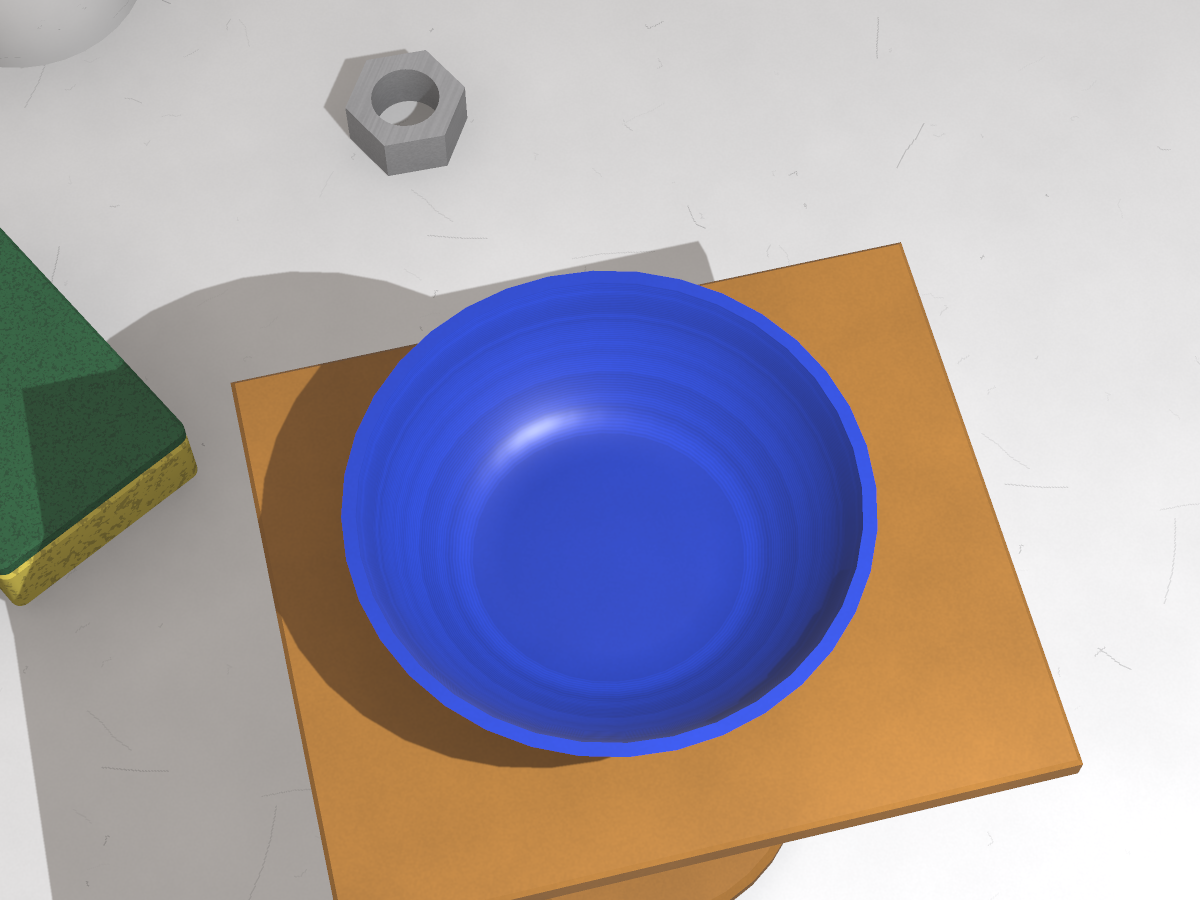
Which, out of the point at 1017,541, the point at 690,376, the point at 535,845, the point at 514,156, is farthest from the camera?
the point at 514,156

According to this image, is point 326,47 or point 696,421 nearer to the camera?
point 696,421

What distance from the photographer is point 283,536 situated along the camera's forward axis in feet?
1.740

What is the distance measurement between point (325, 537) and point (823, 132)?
0.907 feet

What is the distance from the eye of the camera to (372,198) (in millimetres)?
732

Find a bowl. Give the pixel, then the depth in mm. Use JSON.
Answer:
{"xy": [609, 513], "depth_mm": 529}

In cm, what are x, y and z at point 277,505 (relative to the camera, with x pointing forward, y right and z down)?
(53.4, -7.2, 1.2)

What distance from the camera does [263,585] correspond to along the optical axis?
0.674m

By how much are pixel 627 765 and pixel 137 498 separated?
0.220m

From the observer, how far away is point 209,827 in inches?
25.32

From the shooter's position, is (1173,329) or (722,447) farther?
(1173,329)

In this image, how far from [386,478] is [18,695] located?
0.647ft

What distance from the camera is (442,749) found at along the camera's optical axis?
50.9 centimetres

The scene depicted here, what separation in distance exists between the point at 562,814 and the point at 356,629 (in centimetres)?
6.2

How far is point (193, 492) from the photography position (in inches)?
27.05

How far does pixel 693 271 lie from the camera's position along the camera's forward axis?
2.365ft

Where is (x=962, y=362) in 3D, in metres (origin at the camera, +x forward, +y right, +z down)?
(0.707, 0.107, -0.026)

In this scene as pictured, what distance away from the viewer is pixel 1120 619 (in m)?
0.671
